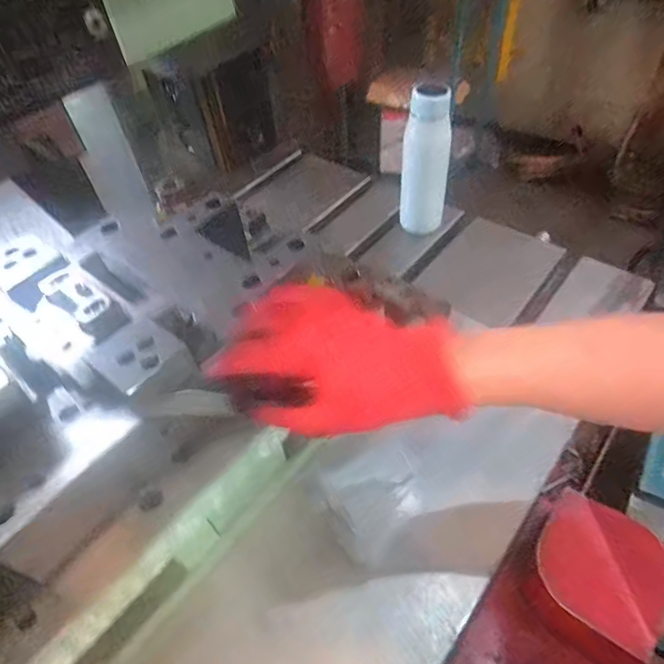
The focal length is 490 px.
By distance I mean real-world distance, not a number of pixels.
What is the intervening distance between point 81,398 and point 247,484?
168 mm

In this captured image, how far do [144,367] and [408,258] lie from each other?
559 mm

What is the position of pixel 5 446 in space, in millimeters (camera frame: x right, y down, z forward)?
(-249, 87, 374)

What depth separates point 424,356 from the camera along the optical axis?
27.3 cm

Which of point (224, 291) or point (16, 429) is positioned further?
point (224, 291)

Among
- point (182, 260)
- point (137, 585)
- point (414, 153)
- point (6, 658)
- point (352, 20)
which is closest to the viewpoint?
point (352, 20)

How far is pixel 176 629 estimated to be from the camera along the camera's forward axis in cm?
46.5

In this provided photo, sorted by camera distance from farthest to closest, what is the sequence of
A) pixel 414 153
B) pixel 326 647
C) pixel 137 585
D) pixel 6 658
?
pixel 414 153, pixel 326 647, pixel 137 585, pixel 6 658

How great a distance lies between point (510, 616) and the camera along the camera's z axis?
0.529m

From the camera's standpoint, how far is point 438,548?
48.9 cm

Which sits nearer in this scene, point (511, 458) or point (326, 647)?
point (326, 647)

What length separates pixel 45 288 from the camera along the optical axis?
448 millimetres

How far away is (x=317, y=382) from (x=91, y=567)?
275 mm

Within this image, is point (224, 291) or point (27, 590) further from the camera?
point (224, 291)

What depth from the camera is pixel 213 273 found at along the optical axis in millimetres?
506

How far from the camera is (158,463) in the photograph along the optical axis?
419 millimetres

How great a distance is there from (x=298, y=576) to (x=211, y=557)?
0.296 ft

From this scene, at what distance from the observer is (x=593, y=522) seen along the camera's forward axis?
1.698ft

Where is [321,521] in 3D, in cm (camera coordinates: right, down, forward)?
(-1.1, 19.7, 51.1)

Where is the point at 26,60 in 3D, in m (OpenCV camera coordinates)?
(-0.114, -0.102, 0.183)

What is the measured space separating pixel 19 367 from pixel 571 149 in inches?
107.81

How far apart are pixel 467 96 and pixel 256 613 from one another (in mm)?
2381

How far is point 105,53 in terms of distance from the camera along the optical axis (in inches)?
7.90
